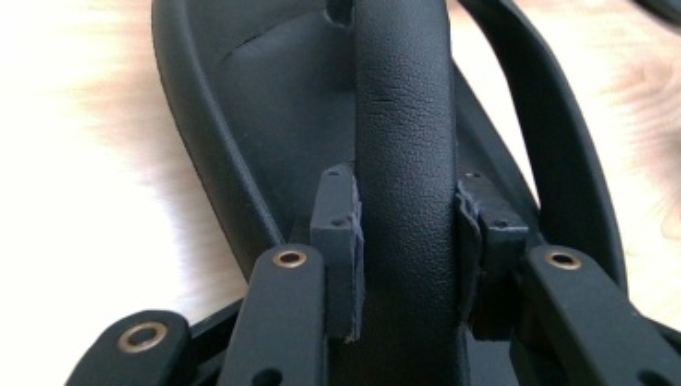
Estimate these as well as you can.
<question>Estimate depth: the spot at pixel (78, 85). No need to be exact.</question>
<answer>172 millimeters</answer>
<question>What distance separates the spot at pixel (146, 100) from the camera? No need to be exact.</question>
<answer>179 millimeters</answer>
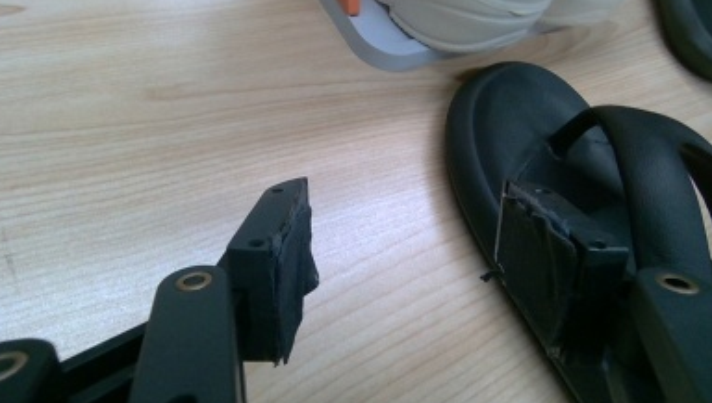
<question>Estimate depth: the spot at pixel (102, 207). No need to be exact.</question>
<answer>147 millimeters</answer>
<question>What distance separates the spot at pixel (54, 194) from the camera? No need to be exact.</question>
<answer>144 millimeters</answer>
